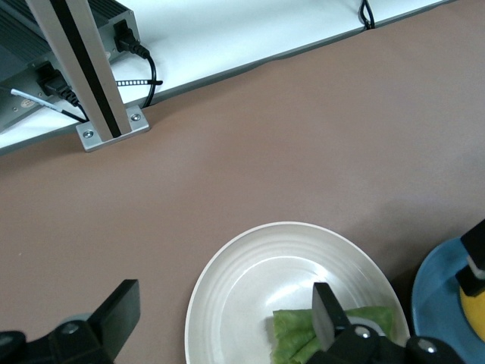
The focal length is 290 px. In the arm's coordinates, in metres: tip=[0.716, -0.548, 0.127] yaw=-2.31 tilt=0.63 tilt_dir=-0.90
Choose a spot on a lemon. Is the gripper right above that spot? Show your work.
Lemon: pixel (474, 305)
Going straight down, the gripper lands at: (220, 320)
Error right in the picture ≈ 0.241 m
Error up in the picture ≈ 0.010 m
Picture right, in the arm's axes = (cos(yaw), sin(yaw)) = (cos(-2.31), sin(-2.31)) = (-0.674, -0.739)
Picture up, in the arm's axes = (-sin(yaw), cos(yaw)) = (0.739, -0.674)
Move = error right × picture right + error up × picture up = 0.241 × (-0.674, -0.739) + 0.010 × (0.739, -0.674) = (-0.155, -0.185) m
Target = tip + move = (0.716, -0.548) + (-0.155, -0.185) = (0.561, -0.733) m
Distance to move = √((-0.155)² + (-0.185)²) = 0.241 m
Lined up (within 0.02 m)? 0.241 ≥ 0.02, so no
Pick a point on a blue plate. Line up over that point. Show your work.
Blue plate: pixel (438, 316)
Going straight down, the gripper lands at: (220, 320)
Error right in the picture ≈ 0.217 m
Error up in the picture ≈ 0.001 m
Picture right, in the arm's axes = (cos(yaw), sin(yaw)) = (cos(-2.31), sin(-2.31)) = (-0.674, -0.739)
Picture up, in the arm's axes = (-sin(yaw), cos(yaw)) = (0.739, -0.674)
Move = error right × picture right + error up × picture up = 0.217 × (-0.674, -0.739) + 0.001 × (0.739, -0.674) = (-0.146, -0.161) m
Target = tip + move = (0.716, -0.548) + (-0.146, -0.161) = (0.570, -0.709) m
Distance to move = √((-0.146)² + (-0.161)²) = 0.217 m
Lined up to begin with (within 0.02 m)? 0.217 ≥ 0.02, so no
